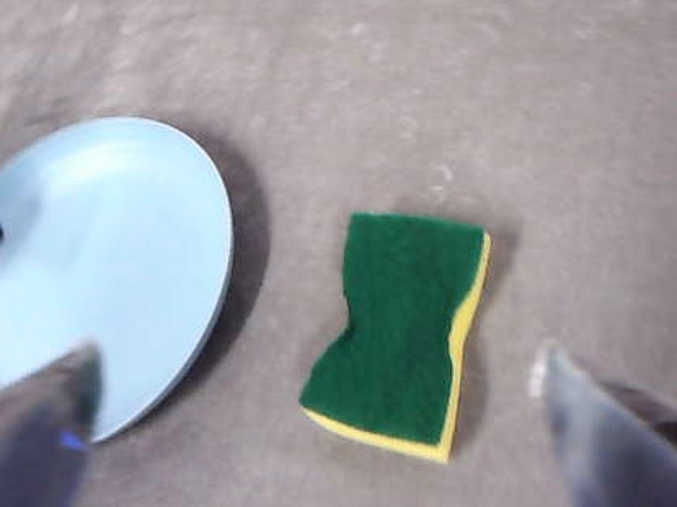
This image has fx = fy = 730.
[request] Where along the depth axis is the plate seen at [101, 263], counting from the camera?
A. 150.7 cm
B. 43.9 cm
C. 23.7 cm
D. 81.3 cm
[reply] B
[request] How much distance separates the camera from the spot at [30, 61]?
A. 108.1 cm
B. 55.3 cm
[reply] B
[request] Give me the range from the camera to the sponge seen at [397, 330].
A. 16.2 cm
B. 32.5 cm
C. 8.1 cm
D. 4.1 cm
[reply] B
[request] In this image, is the spot at [407, 460] over 20 cm away from the camera?
A. No
B. Yes
[reply] B
[request] How far is the spot at [429, 475] from me, looking through this camera?
A. 21.9 cm
B. 14.5 cm
C. 33.0 cm
[reply] C
